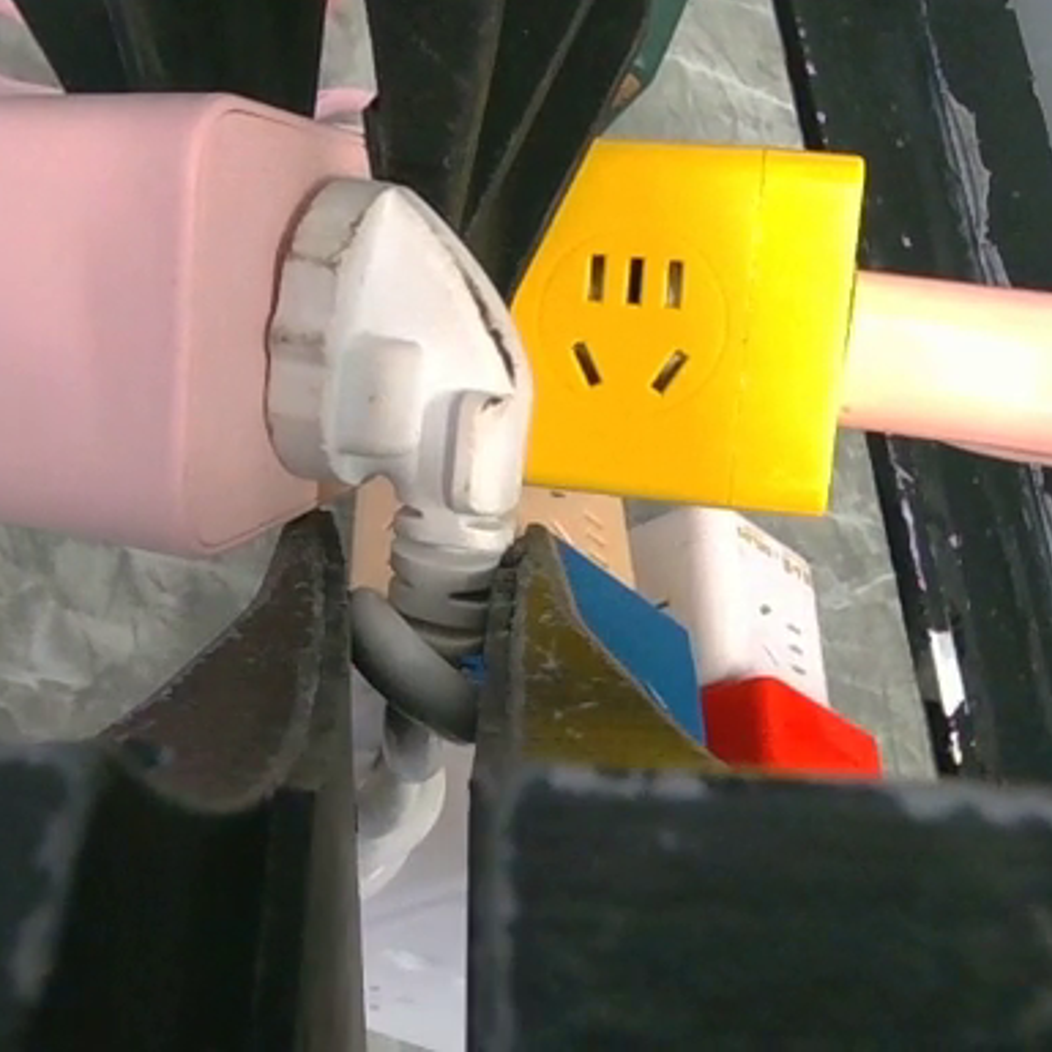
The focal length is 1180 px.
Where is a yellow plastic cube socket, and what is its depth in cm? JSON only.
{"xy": [681, 307], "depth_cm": 18.9}
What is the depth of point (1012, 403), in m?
0.187
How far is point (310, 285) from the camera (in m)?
0.117
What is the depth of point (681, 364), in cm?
19.0
